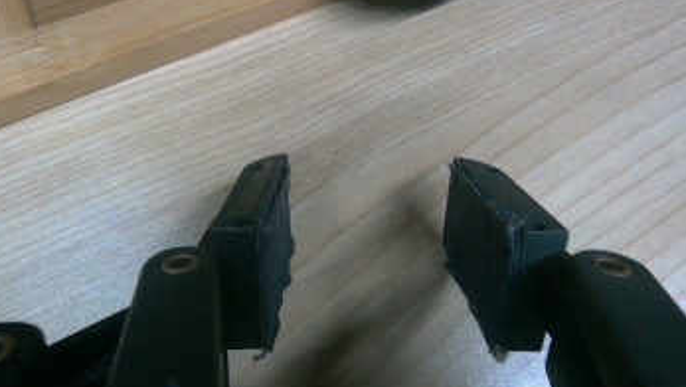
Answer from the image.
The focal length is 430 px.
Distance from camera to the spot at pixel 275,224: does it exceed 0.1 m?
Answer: No.
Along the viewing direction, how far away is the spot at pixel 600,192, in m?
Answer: Roughly 0.120 m.
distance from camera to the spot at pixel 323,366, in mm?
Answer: I'd say 98 mm.
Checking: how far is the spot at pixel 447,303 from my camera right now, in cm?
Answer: 10.5 cm.
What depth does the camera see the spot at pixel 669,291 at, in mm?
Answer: 113 mm.
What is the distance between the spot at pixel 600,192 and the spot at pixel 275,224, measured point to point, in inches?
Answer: About 3.7 in.
